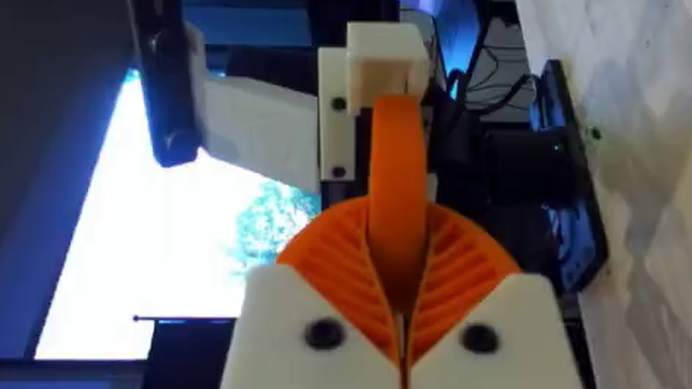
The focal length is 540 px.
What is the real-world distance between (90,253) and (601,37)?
2.66m

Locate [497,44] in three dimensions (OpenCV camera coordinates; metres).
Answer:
(0.750, -0.744, 2.607)

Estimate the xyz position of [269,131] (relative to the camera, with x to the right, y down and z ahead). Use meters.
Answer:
(-0.045, -0.038, 0.328)

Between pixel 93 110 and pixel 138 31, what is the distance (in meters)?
2.96

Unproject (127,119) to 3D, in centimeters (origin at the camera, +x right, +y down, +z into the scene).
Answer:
(-116.3, -40.2, 299.3)

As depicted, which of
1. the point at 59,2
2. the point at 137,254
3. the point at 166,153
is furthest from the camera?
the point at 59,2

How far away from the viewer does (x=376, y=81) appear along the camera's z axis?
22.3cm

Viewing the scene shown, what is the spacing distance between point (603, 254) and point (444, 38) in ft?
2.72

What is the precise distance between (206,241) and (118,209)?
1.506 feet

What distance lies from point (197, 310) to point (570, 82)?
2.35m

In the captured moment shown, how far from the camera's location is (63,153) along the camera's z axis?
112.02 inches

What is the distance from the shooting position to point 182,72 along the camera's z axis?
1.090ft

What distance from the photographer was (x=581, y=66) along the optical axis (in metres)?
0.41

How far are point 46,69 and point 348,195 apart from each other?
331.0 centimetres

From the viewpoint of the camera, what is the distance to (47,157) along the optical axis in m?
2.83

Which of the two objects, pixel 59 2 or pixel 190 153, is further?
pixel 59 2

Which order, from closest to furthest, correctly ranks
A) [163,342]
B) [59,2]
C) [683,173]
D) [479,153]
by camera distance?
1. [683,173]
2. [479,153]
3. [163,342]
4. [59,2]

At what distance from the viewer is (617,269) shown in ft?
1.13

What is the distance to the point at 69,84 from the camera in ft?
10.05

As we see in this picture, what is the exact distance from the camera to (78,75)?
10.158ft

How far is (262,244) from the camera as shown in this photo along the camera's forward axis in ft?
8.95

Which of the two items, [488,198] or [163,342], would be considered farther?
[163,342]

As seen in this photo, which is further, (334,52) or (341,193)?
(341,193)
